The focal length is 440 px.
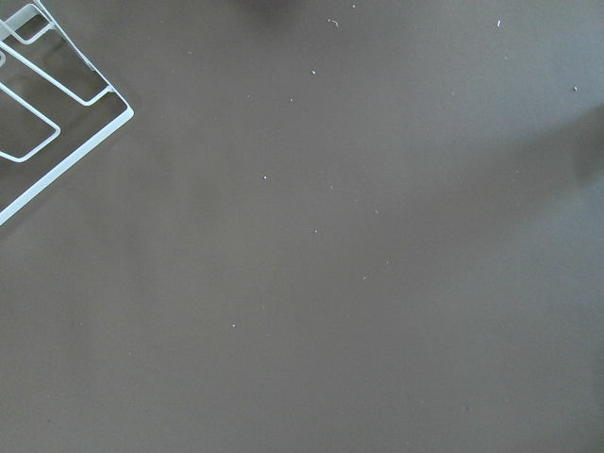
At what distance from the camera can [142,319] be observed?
0.369 meters

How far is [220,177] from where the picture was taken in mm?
390

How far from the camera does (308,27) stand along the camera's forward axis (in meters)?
0.415

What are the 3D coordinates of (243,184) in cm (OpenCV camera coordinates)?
(-5.2, -4.0, 39.1)

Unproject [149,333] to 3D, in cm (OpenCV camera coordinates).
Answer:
(-12.8, 8.8, 36.8)

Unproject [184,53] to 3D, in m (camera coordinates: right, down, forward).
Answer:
(-0.108, -0.160, 0.401)

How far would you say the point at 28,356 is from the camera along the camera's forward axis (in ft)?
1.172

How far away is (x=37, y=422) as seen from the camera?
35.2 cm

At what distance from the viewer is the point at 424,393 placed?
0.383m

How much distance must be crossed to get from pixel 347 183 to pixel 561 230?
0.208 m

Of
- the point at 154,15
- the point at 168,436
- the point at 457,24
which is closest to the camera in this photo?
the point at 168,436

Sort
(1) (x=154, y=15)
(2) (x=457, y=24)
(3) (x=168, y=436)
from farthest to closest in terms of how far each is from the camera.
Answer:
(2) (x=457, y=24), (1) (x=154, y=15), (3) (x=168, y=436)

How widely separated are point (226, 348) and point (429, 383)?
0.180 m

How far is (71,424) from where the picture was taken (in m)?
0.354

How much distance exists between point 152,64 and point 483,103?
0.312 metres

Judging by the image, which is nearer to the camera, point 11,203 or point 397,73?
point 11,203

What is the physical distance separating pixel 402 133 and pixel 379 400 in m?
0.241

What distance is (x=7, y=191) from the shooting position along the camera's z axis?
371 mm

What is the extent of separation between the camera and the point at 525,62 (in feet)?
1.417

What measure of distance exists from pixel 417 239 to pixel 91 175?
0.294 m

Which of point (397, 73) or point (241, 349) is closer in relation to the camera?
point (241, 349)

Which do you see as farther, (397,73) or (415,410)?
(397,73)

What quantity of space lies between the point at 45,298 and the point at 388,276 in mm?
292
